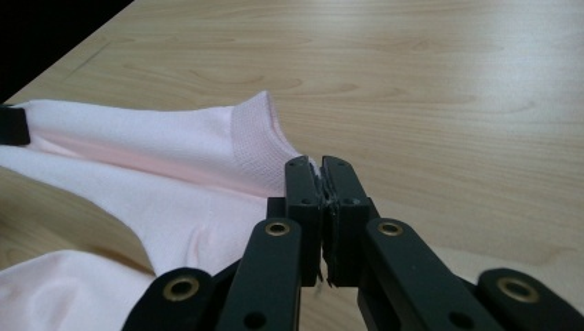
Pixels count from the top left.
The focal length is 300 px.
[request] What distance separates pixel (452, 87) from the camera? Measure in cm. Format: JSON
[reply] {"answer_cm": 21.5}
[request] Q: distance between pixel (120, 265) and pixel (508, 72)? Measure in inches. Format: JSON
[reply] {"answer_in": 11.4}
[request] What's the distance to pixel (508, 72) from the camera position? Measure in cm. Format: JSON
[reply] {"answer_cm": 21.0}
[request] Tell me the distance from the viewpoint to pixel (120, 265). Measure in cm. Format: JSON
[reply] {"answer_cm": 18.5}
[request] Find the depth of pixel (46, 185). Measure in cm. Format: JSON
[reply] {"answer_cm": 27.2}
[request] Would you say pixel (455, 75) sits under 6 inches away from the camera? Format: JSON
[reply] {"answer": false}
